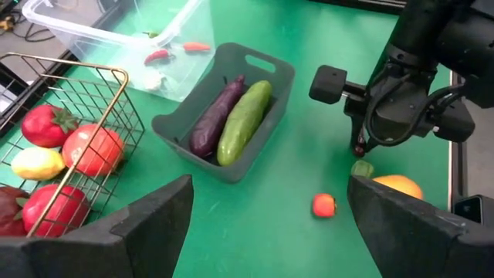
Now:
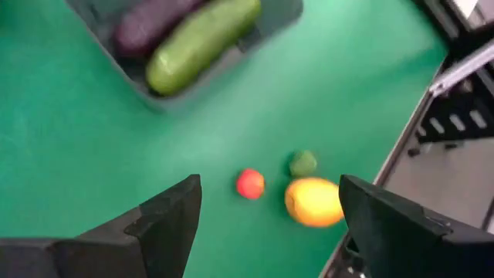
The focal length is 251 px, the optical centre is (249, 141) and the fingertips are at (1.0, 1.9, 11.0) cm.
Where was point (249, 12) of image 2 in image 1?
[264, 90]
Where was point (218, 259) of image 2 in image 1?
out of view
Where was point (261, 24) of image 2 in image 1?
[275, 93]
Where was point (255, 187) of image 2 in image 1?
[327, 204]
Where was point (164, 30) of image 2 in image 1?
[218, 129]
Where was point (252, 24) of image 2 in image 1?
[271, 96]
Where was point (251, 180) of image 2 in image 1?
[321, 201]
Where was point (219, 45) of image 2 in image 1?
[253, 120]
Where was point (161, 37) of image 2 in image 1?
[219, 133]
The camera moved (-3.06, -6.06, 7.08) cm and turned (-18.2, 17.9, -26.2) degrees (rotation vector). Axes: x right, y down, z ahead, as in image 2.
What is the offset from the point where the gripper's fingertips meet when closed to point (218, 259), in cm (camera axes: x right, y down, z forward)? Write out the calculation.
Match in image 1: out of view, so can't triangulate
Depth by eye ≈ 28.6 cm
Right of the camera = (x - centre x) · depth / focal length = (218 - 249) · 28.6 / 251 = -3.5 cm
Down from the camera = (y - centre y) · depth / focal length = (259 - 141) · 28.6 / 251 = 13.4 cm
Offset = (right, down, depth) - fingertips = (-3.5, 13.4, 28.6) - (1.0, 1.9, 11.0) = (-4.5, 11.5, 17.6) cm
Between the fingers? no
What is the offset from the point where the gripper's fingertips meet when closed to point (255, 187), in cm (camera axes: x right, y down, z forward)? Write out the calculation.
Match in image 1: (327, 204)
Lens distortion: small
Without the rotation = (327, 204) rotated by (18.2, -17.9, 26.2) degrees = (231, 133)
Disparity in y = 133 - 187 = -54 px
Pixels from centre = 133 - 141 = -8 px
Depth = (focal length · move down - pixels from centre · move ahead) / disparity = (251 · (-6.06) - (-8) · 7.08) / (-54) = (-1521.06 - (-56.64)) / (-54) = -1464.42 / (-54) = 27.1 cm
Right of the camera = (x - centre x) · depth / focal length = (255 - 249) · 27.1 / 251 = 0.6 cm
Down from the camera = (y - centre y) · depth / focal length = (187 - 141) · 27.1 / 251 = 5.0 cm
Offset = (right, down, depth) - fingertips = (0.6, 5.0, 27.1) - (1.0, 1.9, 11.0) = (-0.4, 3.1, 16.1) cm
Between the fingers? no
